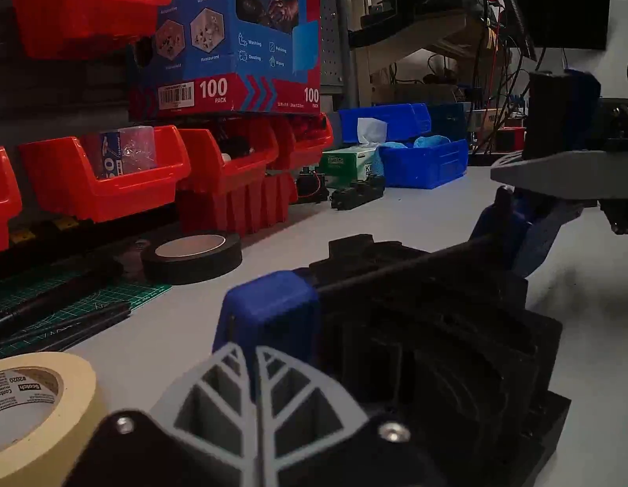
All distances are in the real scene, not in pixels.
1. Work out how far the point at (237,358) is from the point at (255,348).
0.010m.
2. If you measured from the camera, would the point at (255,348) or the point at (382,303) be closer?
The point at (255,348).
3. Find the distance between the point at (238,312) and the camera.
0.114m.
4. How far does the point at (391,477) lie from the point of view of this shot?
0.063m.
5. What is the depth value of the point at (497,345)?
0.126m.
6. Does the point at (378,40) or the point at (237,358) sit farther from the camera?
The point at (378,40).
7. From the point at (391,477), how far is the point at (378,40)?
1.032m.
